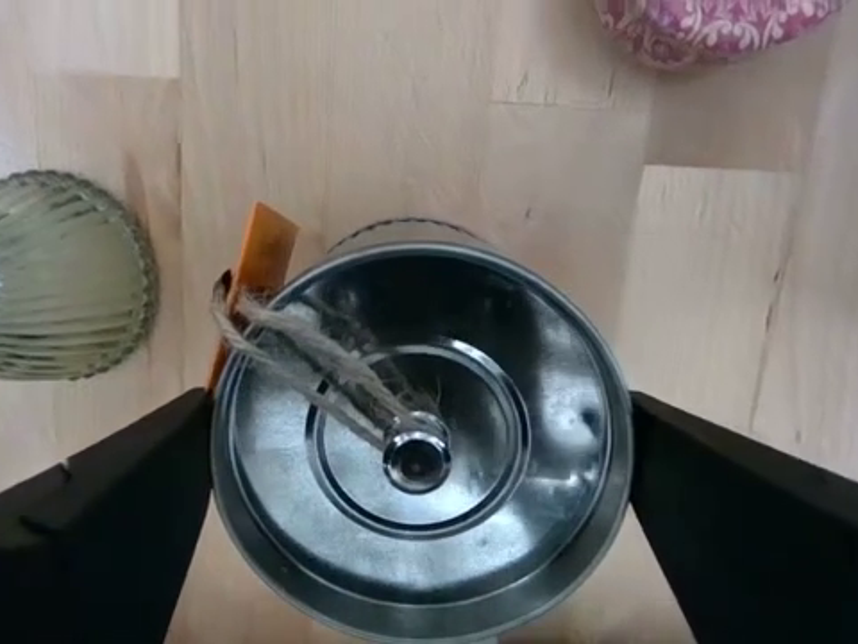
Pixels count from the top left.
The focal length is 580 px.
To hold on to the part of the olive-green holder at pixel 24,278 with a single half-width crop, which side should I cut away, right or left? Right.
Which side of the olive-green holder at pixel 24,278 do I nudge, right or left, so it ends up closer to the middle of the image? Left.
